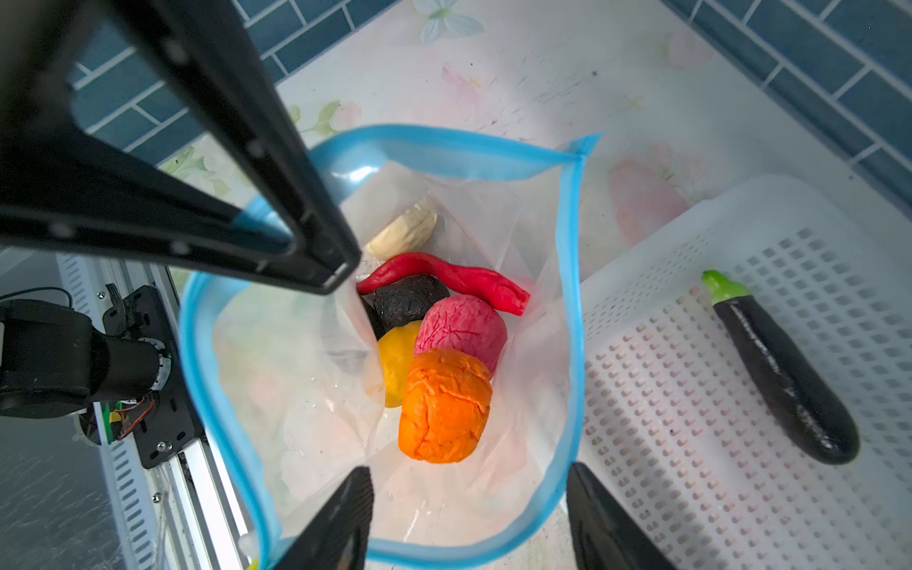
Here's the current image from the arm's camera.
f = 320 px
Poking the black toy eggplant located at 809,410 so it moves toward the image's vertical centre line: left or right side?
Right.
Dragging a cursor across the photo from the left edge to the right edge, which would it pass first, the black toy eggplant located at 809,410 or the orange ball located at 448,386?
The orange ball.
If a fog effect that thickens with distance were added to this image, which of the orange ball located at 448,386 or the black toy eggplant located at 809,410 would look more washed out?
The black toy eggplant.
